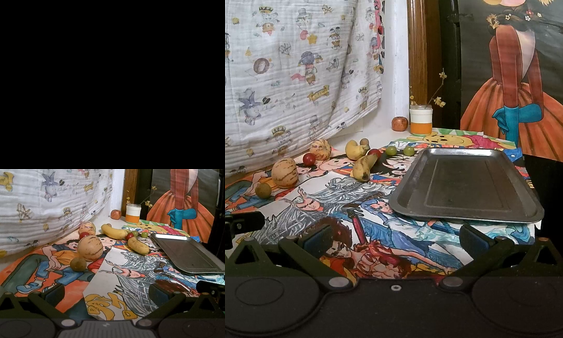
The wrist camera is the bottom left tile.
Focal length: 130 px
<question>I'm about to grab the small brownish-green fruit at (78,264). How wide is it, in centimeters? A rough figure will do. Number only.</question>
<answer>3</answer>
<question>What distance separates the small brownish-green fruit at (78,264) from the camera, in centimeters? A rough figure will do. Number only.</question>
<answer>22</answer>
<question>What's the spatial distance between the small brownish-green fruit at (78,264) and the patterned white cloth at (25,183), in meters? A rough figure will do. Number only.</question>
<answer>0.17</answer>
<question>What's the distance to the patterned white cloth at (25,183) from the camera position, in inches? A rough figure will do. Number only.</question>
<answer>7</answer>
